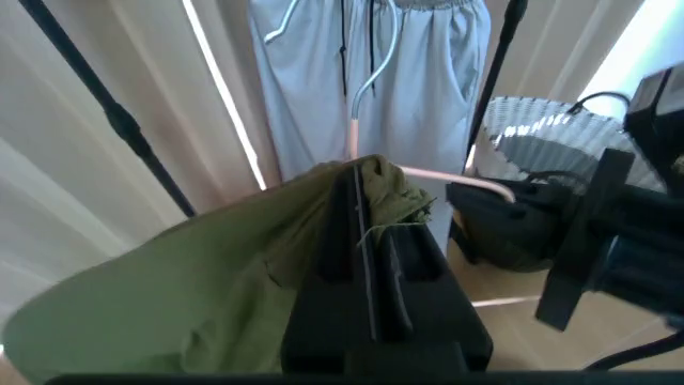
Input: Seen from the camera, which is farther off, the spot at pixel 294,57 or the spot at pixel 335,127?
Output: That would be the spot at pixel 335,127.
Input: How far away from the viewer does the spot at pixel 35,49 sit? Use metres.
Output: Looks like 0.608 m.
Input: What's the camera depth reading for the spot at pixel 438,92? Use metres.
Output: It's 0.542 m away.
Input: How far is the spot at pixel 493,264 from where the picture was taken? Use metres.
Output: Estimated at 1.210 m.
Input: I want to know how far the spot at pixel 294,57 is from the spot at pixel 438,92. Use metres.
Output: Best guess: 0.299 m.
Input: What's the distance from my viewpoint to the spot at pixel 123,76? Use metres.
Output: I'd say 0.698 m.
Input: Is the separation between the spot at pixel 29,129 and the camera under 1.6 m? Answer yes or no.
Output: yes
